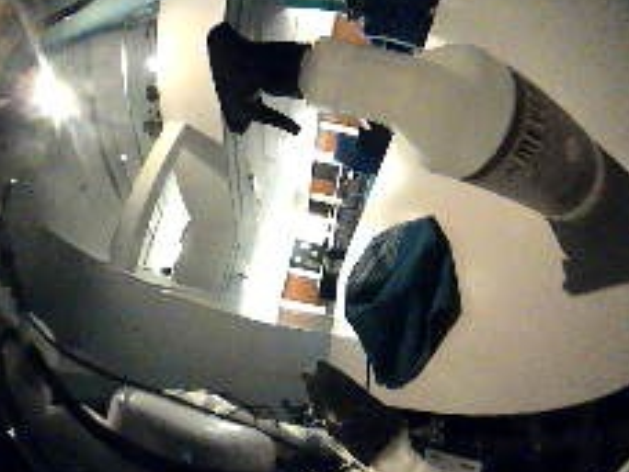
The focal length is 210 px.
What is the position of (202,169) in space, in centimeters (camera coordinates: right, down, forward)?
(-194.6, -113.3, 331.4)

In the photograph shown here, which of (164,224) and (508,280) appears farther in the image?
(164,224)

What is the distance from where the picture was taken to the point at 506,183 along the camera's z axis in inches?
3.35

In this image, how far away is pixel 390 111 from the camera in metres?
0.089

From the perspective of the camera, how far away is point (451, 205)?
28.3 cm

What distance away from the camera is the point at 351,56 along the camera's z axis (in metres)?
0.077

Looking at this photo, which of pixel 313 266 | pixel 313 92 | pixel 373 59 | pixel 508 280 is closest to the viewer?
pixel 373 59

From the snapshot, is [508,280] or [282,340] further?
[282,340]

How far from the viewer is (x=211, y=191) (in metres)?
3.384

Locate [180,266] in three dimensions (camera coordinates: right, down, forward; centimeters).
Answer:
(-232.6, 50.7, 327.8)

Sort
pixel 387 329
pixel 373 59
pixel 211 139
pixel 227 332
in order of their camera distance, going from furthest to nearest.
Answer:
pixel 211 139 > pixel 227 332 > pixel 387 329 > pixel 373 59

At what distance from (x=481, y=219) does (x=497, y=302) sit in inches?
4.17

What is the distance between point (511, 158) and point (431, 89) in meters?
0.053

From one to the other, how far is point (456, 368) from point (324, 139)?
6.011 metres

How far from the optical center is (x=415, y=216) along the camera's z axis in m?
0.420

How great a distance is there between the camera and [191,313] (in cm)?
197.7

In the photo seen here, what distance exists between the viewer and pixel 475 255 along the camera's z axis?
0.679 feet

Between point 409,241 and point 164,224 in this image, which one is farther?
point 164,224

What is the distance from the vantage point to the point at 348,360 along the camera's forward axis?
0.724 m

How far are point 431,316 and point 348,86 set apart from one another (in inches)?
10.45

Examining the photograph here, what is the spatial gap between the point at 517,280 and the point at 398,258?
0.687 ft

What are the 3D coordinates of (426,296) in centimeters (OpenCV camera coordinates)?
(16.0, 8.9, 26.6)

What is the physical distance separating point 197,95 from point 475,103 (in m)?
3.565
